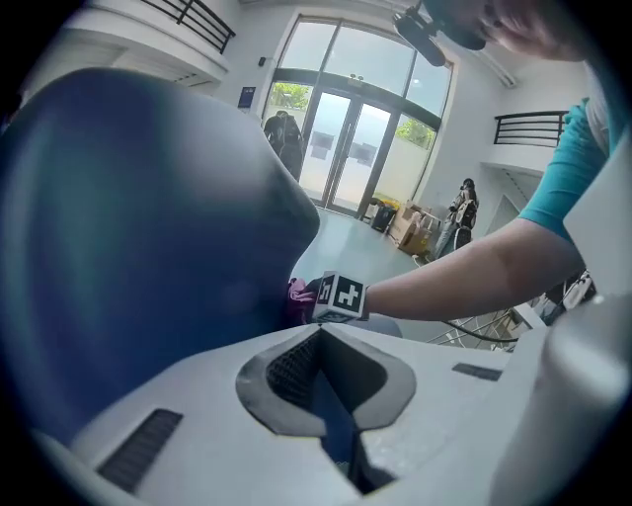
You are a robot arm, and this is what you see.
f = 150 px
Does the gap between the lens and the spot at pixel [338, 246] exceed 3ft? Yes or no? yes
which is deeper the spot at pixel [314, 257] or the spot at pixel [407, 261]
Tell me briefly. The spot at pixel [407, 261].
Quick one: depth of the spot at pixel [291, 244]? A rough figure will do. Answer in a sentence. That's 1ft.
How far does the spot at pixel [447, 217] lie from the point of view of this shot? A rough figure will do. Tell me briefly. About 7ft.
